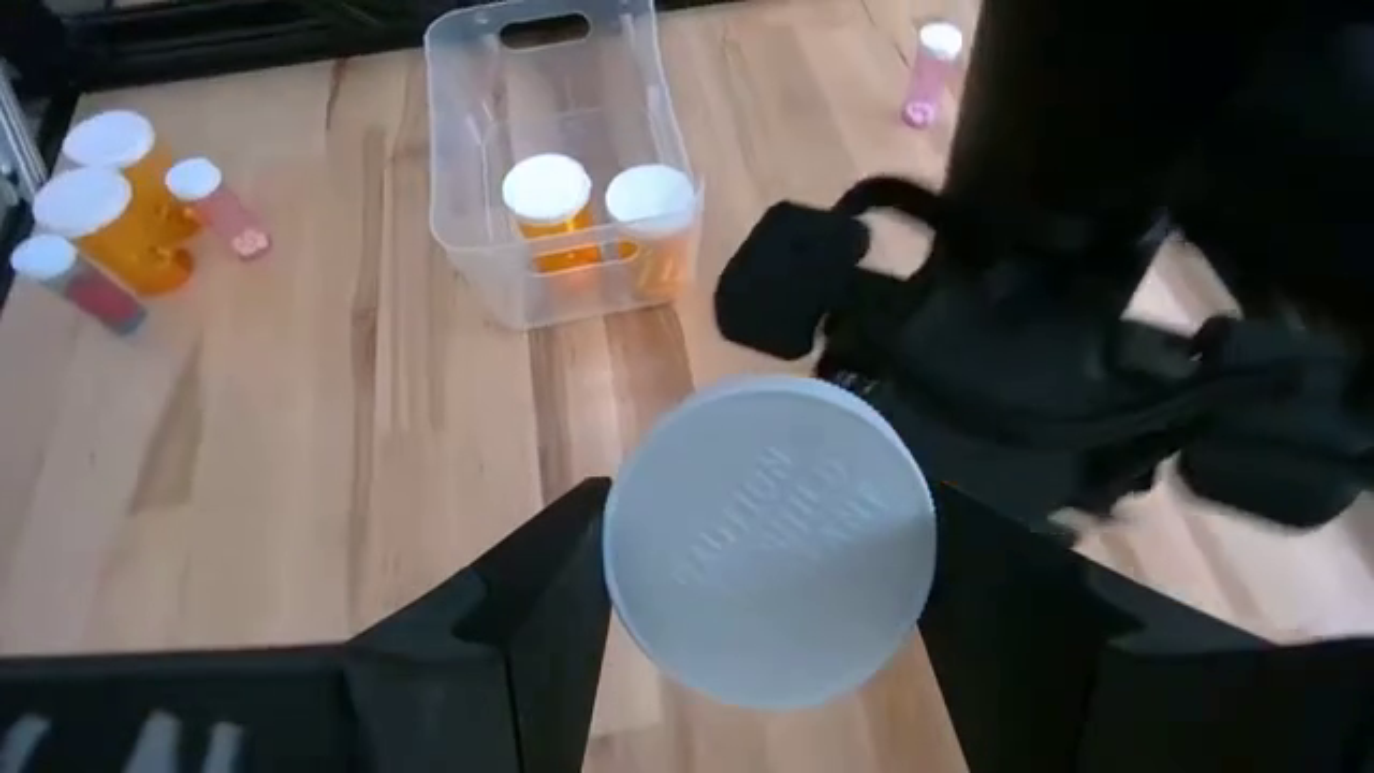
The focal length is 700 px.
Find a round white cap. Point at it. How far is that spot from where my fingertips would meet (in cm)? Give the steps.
Where the fingertips would meet: pixel (768, 503), depth ≈ 10.9 cm
Round white cap: pixel (112, 138), depth ≈ 39.7 cm
Forward = object depth - fingertip depth = 39.7 - 10.9 = 28.8 cm
Right of the fingertips ≈ -35.1 cm
Down from the fingertips ≈ -16.1 cm
Distance = √(forward² + right² + down²) = √(28.8² + (-35.1)² + (-16.1)²) = 48.2 cm
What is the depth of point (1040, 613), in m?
0.068
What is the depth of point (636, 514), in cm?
9.3
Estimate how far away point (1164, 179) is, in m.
0.154
